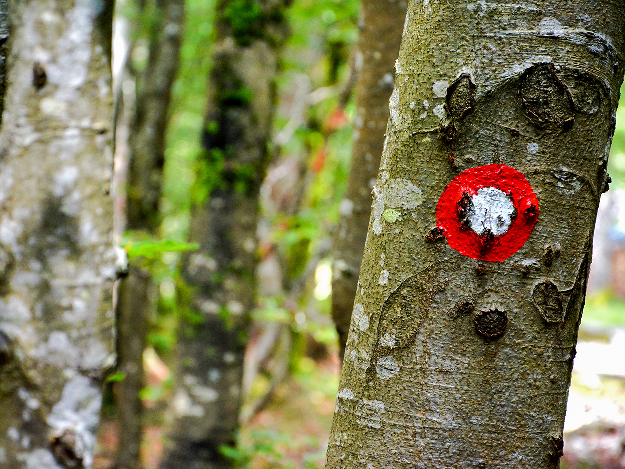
Q1. ok so pixel (44, 357) and pixel (386, 248), which one is further away from the camera in this shot
A1. pixel (44, 357)

Q2. ok so pixel (62, 259) and the bark knot near (546, 97), which one is further away from the camera in this shot
A2. pixel (62, 259)

Q3. Is the red painted circle in excess of 100 centimetres from the lens? Answer yes or no.
A3. no

Q4. Depth to pixel (517, 306), please. (Unit: centimetres) No need to be exact.
A4. 66

